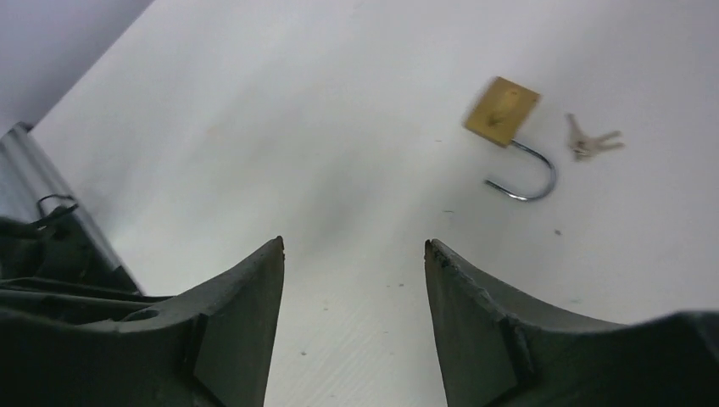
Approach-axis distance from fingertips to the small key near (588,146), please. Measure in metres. Still 0.192 metres.
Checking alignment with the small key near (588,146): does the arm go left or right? Right, judging by the image.
